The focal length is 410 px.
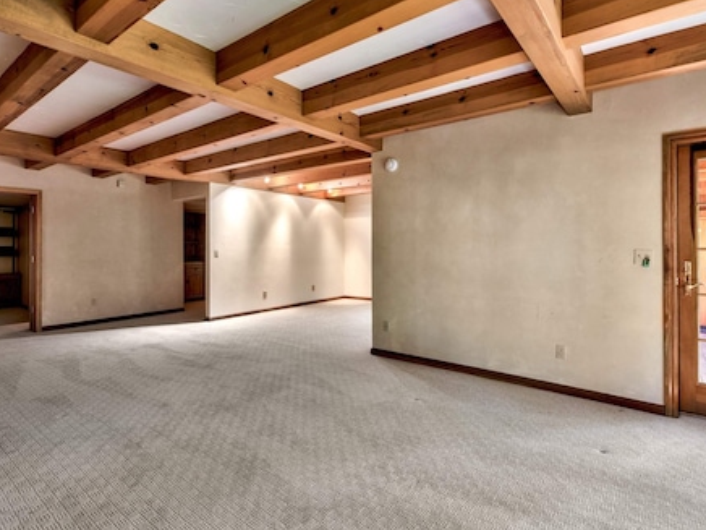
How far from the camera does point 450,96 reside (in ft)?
11.0

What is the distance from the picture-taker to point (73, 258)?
6.32 meters

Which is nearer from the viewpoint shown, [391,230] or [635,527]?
[635,527]

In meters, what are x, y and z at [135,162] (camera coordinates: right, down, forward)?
(-2.85, -1.36, 5.38)

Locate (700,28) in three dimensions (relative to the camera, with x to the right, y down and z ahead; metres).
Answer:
(2.06, -1.40, 2.25)

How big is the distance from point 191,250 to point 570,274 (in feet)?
27.7

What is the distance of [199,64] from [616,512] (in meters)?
3.32

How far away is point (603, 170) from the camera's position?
9.91 feet

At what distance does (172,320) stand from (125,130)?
12.7ft

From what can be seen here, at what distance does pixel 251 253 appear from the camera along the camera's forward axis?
7.32 metres

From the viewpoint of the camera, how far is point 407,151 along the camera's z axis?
4168mm

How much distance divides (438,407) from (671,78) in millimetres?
2890

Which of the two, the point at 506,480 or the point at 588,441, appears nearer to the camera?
the point at 506,480

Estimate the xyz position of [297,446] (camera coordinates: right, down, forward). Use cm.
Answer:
(-33, 107, 252)

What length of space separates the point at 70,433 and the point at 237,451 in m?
1.16

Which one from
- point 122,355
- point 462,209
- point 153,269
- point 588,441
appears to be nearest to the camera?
point 588,441

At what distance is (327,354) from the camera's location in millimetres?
4603

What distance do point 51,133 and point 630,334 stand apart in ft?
20.0

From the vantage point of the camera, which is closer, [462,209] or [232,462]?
[232,462]

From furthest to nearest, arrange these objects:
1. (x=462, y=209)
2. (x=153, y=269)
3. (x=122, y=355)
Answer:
1. (x=153, y=269)
2. (x=122, y=355)
3. (x=462, y=209)

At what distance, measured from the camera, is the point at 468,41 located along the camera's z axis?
94.2 inches

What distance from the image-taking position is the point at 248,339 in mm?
5361

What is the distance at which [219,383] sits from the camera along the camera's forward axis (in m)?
3.68
